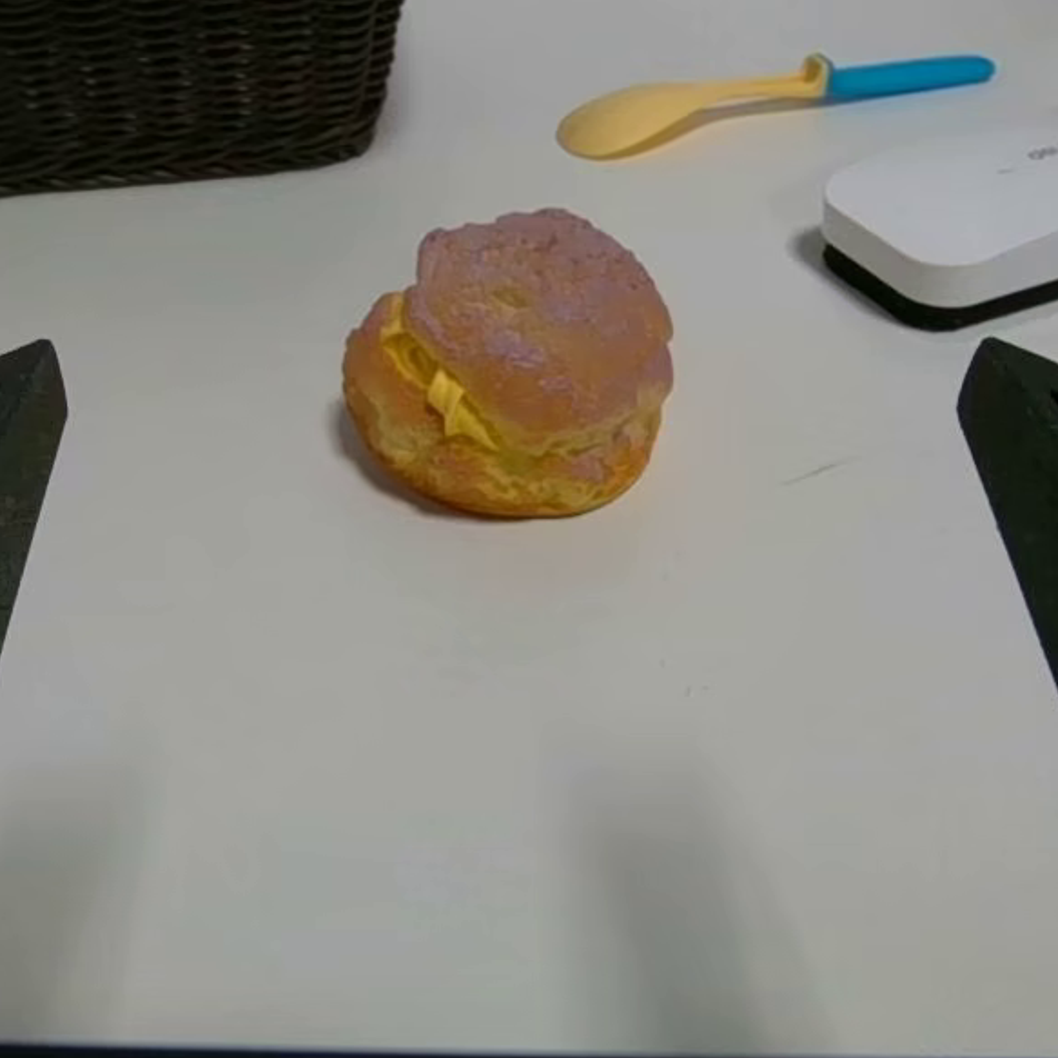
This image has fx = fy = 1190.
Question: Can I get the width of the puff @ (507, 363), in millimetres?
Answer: 76 millimetres

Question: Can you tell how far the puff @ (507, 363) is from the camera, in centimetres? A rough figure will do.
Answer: 25 centimetres

